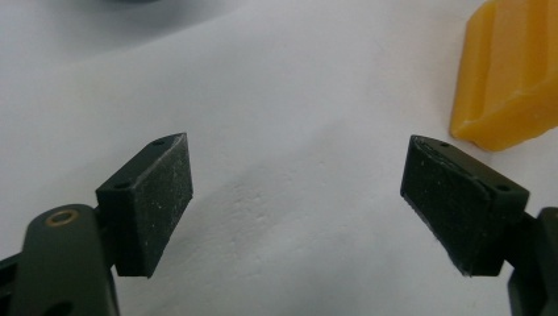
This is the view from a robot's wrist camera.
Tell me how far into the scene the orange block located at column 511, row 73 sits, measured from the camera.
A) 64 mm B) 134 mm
B)

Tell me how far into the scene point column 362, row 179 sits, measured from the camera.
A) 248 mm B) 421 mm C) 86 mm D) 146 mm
D)

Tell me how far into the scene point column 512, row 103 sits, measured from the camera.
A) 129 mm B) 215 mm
A)

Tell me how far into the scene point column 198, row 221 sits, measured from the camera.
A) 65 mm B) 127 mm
B)

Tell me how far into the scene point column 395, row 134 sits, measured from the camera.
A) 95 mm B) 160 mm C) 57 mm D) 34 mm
B)

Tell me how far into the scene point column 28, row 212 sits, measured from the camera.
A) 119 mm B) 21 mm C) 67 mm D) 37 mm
A)

